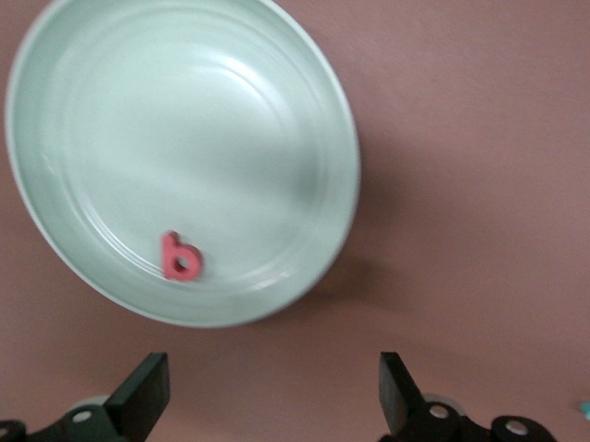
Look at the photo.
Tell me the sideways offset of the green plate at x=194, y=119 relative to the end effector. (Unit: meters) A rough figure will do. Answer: Roughly 0.05 m left for the green plate at x=194, y=119.
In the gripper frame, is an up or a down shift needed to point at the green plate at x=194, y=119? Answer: To aim directly at the green plate at x=194, y=119, the end effector must shift, in its own frame, up.
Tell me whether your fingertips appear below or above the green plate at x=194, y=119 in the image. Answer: The fingertips appear below the green plate at x=194, y=119 in the image.
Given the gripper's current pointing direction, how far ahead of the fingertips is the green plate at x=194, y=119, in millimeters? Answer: 51 mm.
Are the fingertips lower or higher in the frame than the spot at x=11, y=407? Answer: In the frame, the fingertips appear higher than the spot at x=11, y=407.
